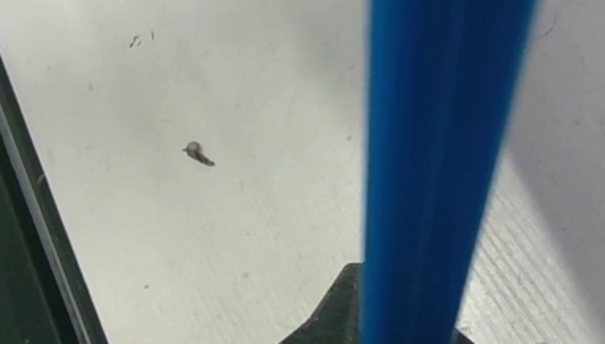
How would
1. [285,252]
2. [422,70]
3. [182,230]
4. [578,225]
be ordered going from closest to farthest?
[422,70], [578,225], [285,252], [182,230]

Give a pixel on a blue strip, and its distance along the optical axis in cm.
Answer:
(445, 56), 5.0 cm

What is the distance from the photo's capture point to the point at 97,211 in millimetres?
433

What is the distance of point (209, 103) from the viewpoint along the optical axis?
0.387 meters

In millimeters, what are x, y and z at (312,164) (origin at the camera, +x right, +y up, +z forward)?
(6, 4, 339)

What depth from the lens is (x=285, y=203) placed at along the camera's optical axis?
13.63 inches

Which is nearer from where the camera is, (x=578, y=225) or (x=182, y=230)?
(x=578, y=225)

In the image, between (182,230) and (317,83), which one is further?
(182,230)

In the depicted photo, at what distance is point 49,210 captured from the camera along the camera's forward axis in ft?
1.516

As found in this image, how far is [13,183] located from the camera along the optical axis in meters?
0.485

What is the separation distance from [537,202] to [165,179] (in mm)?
215

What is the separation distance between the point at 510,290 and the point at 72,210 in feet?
0.945

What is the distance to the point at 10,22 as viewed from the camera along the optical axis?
1.693 ft

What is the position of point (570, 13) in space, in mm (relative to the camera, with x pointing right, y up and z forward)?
(110, 65, 271)

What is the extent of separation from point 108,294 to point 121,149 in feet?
0.280

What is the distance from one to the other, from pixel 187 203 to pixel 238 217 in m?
0.038

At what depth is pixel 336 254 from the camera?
323mm

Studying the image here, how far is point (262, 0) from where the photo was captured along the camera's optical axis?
1.228 feet
